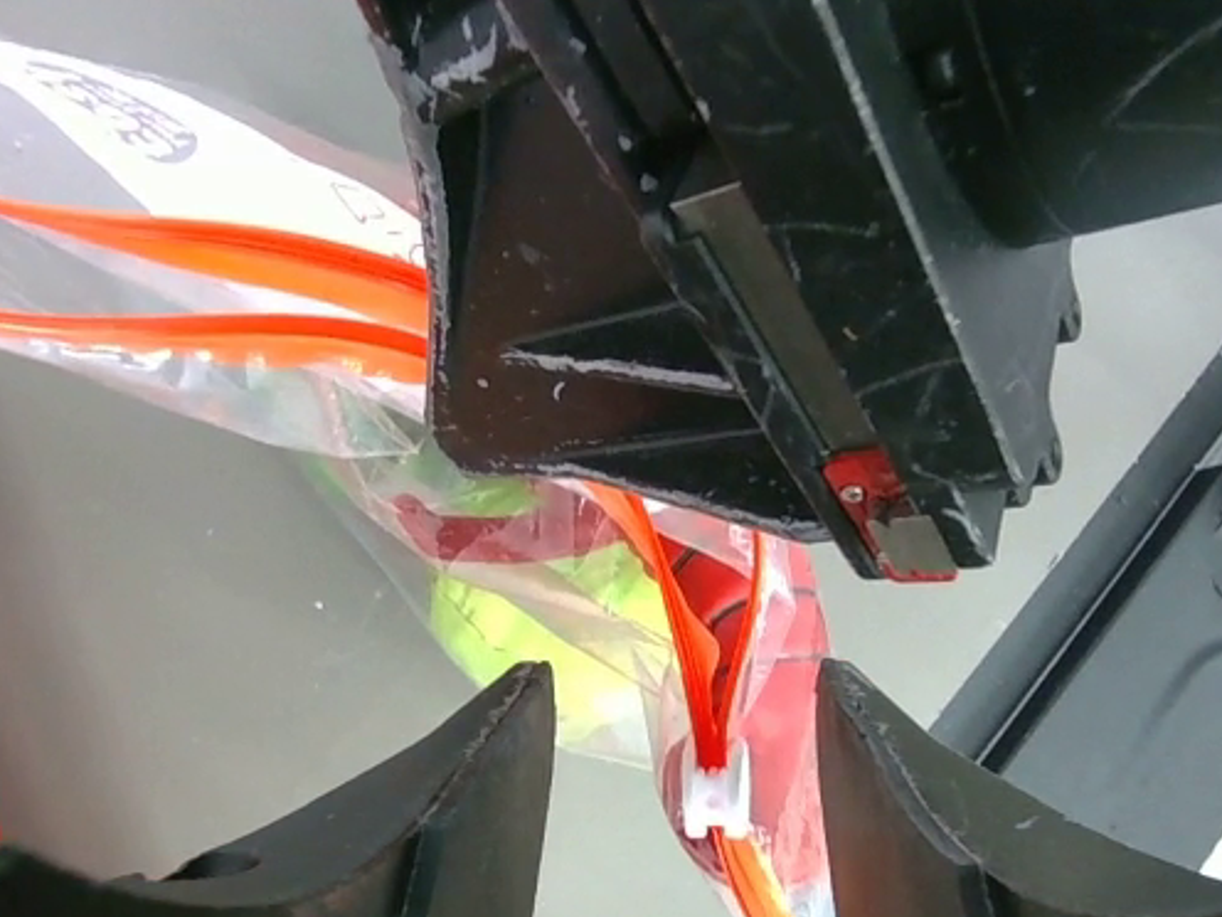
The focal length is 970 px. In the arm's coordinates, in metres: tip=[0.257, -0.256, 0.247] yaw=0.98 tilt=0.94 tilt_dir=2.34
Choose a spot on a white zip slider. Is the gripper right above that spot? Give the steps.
White zip slider: pixel (713, 794)
Going straight down, the gripper lands at: (673, 682)
Error right in the picture ≈ 0.006 m
Error up in the picture ≈ -0.018 m
Picture right, in the arm's axes = (cos(yaw), sin(yaw)) = (cos(0.98), sin(0.98)) = (0.557, 0.830)
Picture up, in the arm's axes = (-sin(yaw), cos(yaw)) = (-0.830, 0.557)
Move = error right × picture right + error up × picture up = 0.006 × (0.557, 0.830) + (-0.018) × (-0.830, 0.557) = (0.018, -0.005) m
Goal = tip + move = (0.257, -0.256) + (0.018, -0.005) = (0.275, -0.261) m
Distance to move = √(0.018² + (-0.005)²) = 0.019 m
Lined up (within 0.02 m)? 0.019 < 0.02, so yes
